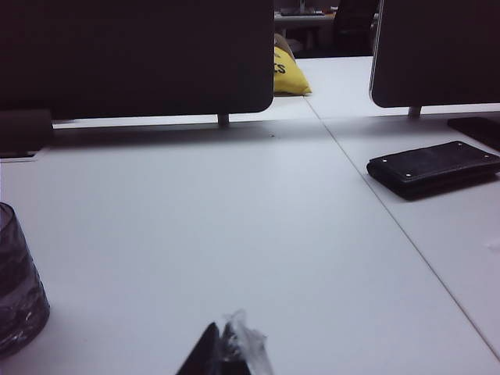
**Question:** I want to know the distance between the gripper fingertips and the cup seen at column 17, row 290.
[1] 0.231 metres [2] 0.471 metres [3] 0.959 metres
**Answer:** 1

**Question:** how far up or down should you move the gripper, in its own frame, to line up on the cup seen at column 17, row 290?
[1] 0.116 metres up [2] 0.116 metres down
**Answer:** 2

